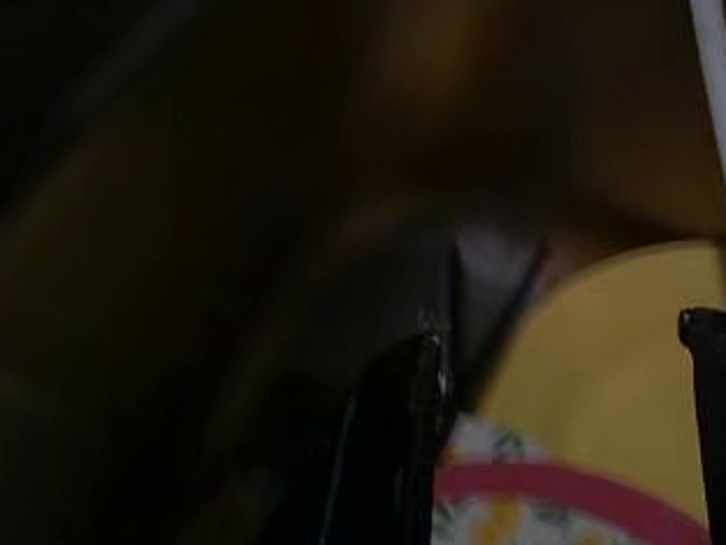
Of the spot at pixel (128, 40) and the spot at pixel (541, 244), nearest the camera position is the spot at pixel (128, 40).
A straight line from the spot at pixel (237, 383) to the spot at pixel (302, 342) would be 0.03 m long.
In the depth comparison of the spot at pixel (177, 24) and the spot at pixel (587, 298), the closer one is the spot at pixel (177, 24).
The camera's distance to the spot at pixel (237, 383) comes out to 0.34 m.
